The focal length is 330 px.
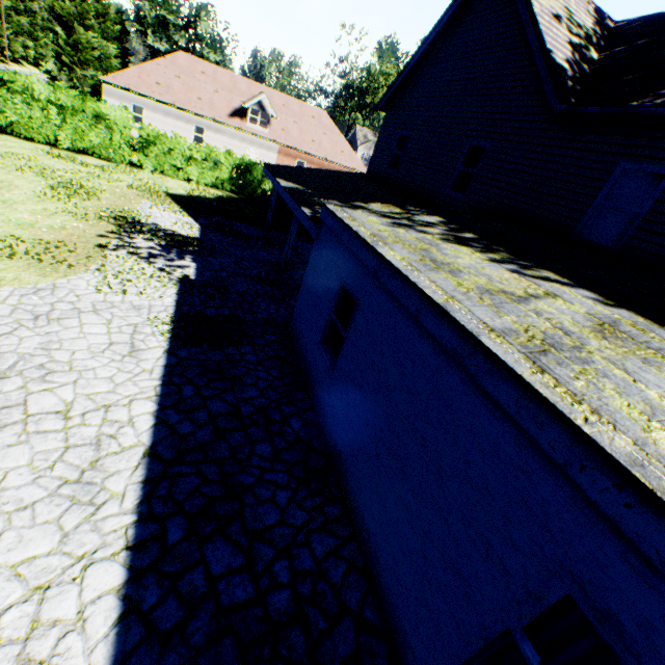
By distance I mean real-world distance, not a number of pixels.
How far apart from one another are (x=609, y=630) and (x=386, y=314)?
3525 millimetres

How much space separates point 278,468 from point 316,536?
1.16 m

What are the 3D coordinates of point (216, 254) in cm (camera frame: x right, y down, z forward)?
(-424, -287, 1218)

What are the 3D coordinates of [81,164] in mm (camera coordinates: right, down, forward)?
(-12452, -8327, 16500)

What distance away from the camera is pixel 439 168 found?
466 inches

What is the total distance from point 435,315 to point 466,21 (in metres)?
13.5

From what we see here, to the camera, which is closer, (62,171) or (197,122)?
(62,171)

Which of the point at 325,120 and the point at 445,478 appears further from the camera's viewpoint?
the point at 325,120

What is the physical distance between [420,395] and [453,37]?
1429 cm

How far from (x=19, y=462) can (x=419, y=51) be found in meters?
17.2

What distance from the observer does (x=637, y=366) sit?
2.93 m

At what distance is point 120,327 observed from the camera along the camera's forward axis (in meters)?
6.96

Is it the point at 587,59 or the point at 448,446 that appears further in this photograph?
the point at 587,59

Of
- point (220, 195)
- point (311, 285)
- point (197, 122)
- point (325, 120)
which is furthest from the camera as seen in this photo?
point (325, 120)

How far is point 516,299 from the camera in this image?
3889 millimetres

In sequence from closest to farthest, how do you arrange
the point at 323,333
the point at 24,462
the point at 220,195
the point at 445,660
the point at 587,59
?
the point at 445,660 → the point at 24,462 → the point at 323,333 → the point at 587,59 → the point at 220,195

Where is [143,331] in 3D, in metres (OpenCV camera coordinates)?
(-4.02, -0.01, 7.09)

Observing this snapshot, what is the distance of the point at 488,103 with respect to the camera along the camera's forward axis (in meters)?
10.1

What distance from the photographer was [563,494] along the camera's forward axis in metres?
2.36

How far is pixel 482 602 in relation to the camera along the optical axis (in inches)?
112

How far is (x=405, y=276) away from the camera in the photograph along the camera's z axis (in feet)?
13.7

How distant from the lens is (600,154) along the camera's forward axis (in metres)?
7.05

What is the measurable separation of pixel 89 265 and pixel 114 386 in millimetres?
4868
